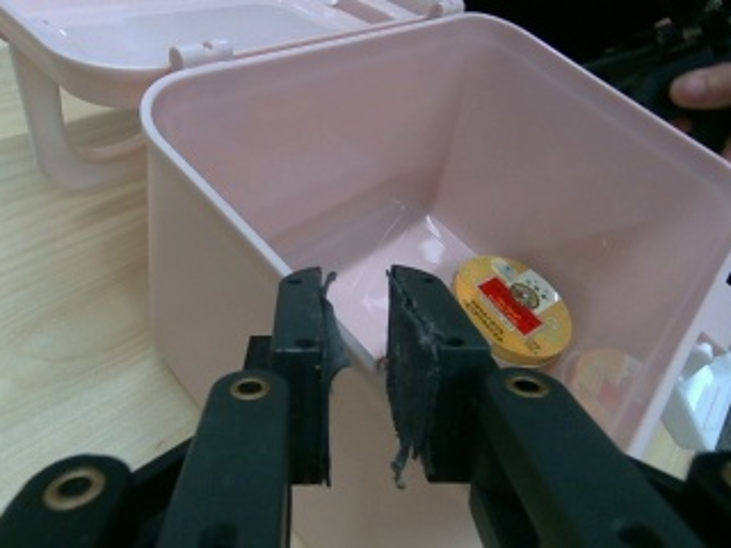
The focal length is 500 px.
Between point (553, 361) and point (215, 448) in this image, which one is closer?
point (215, 448)

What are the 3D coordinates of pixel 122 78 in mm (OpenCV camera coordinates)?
(-88, -71, 171)

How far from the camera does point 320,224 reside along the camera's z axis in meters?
0.277

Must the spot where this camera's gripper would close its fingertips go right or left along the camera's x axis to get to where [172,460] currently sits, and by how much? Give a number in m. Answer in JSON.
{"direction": "left", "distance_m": 0.025}

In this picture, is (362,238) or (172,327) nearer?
(172,327)

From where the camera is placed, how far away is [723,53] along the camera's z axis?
28.3 cm

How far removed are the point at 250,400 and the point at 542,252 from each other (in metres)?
0.269

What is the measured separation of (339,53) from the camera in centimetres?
20.6

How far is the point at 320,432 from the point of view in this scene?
0.079 meters

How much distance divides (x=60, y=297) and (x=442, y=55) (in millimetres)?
228

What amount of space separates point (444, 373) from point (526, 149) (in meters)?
0.241

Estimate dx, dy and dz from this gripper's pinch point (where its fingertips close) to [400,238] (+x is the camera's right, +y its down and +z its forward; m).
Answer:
(0.023, -0.030, 0.203)

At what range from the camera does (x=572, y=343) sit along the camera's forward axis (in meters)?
0.292

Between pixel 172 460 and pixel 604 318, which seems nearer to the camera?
pixel 172 460

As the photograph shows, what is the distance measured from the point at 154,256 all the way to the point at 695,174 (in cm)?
24.2

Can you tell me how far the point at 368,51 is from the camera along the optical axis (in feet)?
0.719

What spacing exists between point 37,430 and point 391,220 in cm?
22.1

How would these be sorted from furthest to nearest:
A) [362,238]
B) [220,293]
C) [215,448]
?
[362,238], [220,293], [215,448]

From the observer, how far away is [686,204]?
249 millimetres

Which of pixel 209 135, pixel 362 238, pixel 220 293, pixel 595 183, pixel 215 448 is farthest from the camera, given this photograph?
pixel 362 238

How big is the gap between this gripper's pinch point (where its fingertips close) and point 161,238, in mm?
87

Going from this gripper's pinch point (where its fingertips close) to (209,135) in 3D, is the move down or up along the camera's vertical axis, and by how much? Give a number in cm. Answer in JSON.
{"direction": "up", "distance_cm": 5.9}

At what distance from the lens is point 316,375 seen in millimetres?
77

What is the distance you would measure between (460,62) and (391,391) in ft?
0.778

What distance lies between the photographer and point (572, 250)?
29.3cm

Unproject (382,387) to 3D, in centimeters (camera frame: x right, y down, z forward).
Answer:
(0.3, 2.2, 9.7)

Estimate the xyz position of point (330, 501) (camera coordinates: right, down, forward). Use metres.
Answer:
(-0.012, 0.074, 0.161)
